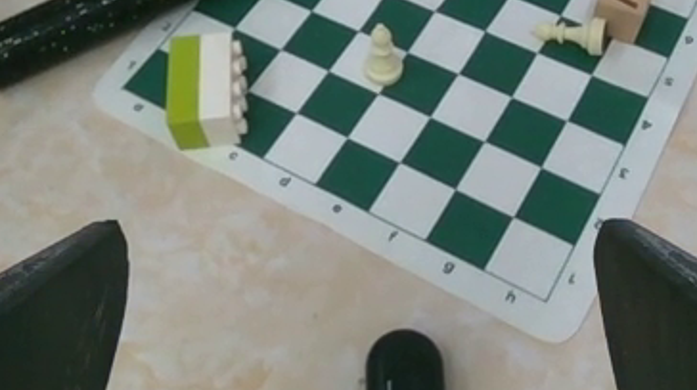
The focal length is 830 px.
Query: Hey, quick question: would the green-and-white brick at (205, 54) be too wide for the gripper if the fingers open to 3.5 cm?
Result: Yes.
Query: Answer right or left: where is the chessboard at (470, 167) relative to the green-and-white brick at (205, 54) in the photo?
Result: Right.
Query: Image question: is the green-and-white brick at (205, 54) up or down from the chessboard at (470, 167)?
Result: Up.
